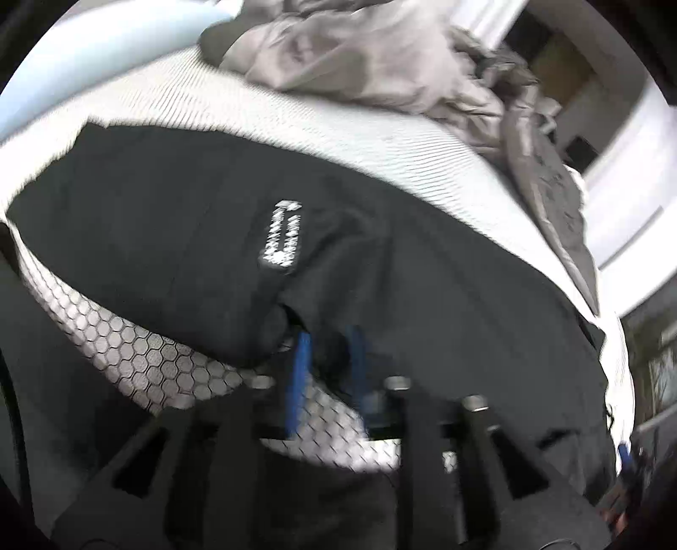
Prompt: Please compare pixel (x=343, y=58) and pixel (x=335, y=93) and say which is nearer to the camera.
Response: pixel (x=343, y=58)

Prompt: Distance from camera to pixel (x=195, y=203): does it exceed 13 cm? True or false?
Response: true

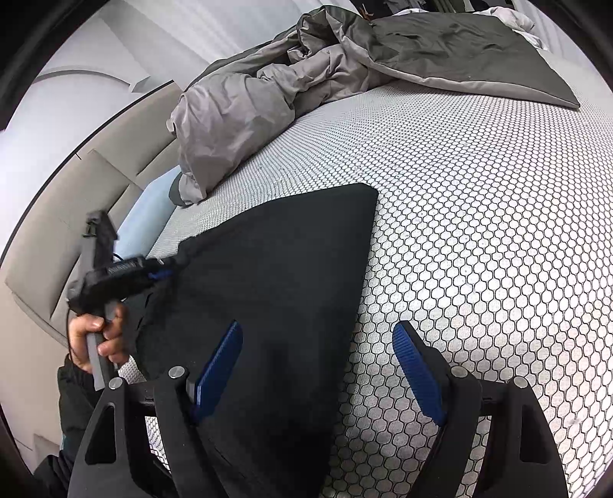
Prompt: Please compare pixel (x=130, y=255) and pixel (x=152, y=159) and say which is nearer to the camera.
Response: pixel (x=130, y=255)

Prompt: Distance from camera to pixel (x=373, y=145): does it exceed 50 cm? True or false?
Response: false

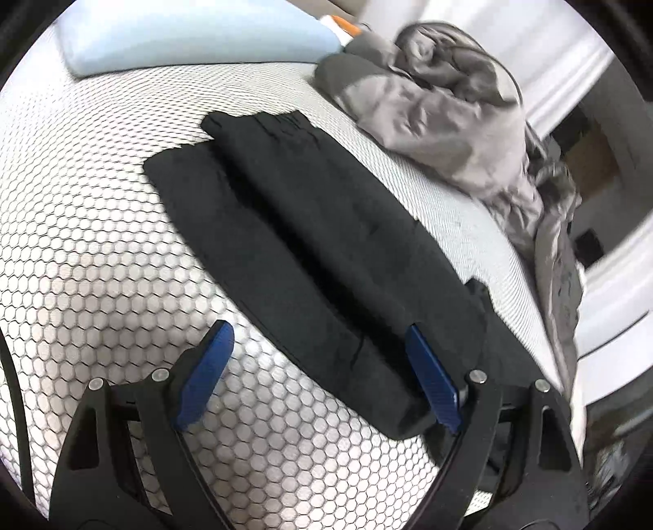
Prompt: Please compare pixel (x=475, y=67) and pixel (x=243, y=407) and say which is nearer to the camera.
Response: pixel (x=243, y=407)

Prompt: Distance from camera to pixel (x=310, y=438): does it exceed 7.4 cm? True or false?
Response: true

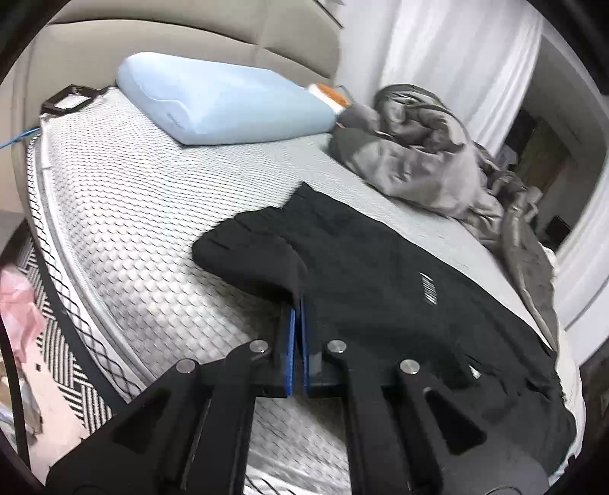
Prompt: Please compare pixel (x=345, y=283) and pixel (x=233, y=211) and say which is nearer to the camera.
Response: pixel (x=345, y=283)

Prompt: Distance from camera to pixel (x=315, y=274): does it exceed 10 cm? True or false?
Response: true

